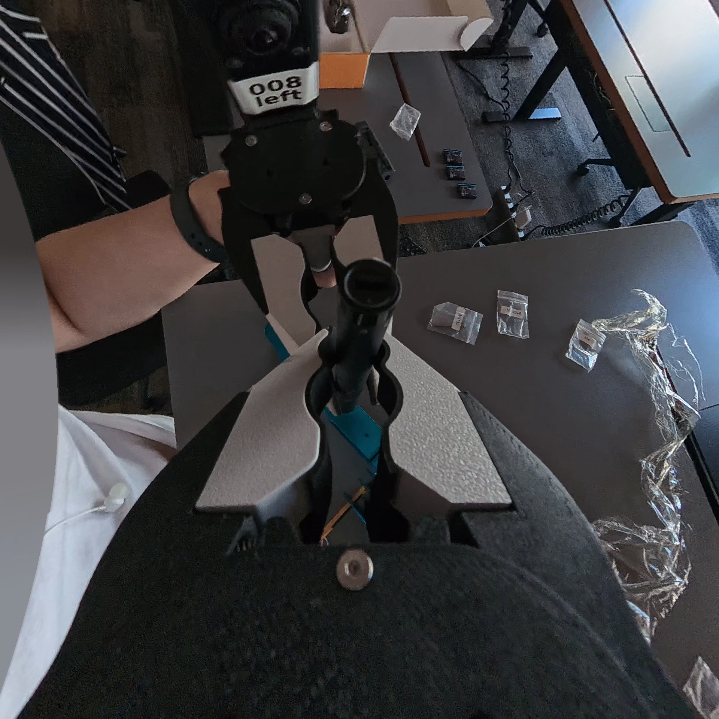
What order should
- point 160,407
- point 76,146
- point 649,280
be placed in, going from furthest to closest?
point 160,407 → point 76,146 → point 649,280

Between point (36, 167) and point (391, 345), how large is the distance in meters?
1.032

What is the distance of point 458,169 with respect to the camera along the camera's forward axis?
2.828 feet

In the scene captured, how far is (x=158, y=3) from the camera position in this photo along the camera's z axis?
1676 millimetres

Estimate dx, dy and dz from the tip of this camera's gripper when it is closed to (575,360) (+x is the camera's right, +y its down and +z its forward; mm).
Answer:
(274, 15, 227)

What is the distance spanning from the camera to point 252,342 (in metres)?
0.327

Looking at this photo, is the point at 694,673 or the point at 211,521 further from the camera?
the point at 694,673

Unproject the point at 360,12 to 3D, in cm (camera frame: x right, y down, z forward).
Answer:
(0.2, -93.7, 81.4)

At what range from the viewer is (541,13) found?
200.9cm

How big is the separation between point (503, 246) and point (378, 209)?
0.311 metres

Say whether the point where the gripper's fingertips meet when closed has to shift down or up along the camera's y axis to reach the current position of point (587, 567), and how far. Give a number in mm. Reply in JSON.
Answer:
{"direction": "down", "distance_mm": 50}

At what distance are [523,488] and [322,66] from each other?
1.107m

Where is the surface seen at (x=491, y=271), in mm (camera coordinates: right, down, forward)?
(172, -115, 394)

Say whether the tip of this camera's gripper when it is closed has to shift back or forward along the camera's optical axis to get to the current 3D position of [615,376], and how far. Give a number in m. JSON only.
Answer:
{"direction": "forward", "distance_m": 0.233}

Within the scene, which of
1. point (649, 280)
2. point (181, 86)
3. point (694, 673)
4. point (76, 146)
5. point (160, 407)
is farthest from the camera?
point (181, 86)

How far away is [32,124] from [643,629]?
1.322 meters

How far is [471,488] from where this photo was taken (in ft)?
0.219

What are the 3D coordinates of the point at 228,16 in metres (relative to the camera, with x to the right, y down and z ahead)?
(-0.042, -0.110, 0.097)

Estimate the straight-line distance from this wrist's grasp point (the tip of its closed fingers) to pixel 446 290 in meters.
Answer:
0.261

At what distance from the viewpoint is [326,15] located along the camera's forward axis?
0.836 m

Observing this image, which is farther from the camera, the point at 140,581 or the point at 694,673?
the point at 694,673

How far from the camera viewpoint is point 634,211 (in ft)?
6.287

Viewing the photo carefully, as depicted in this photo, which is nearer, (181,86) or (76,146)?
(76,146)

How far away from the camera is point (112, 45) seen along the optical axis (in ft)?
5.168

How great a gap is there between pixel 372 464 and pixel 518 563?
0.206 meters

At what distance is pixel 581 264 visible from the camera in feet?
1.368

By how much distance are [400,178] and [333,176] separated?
801 mm
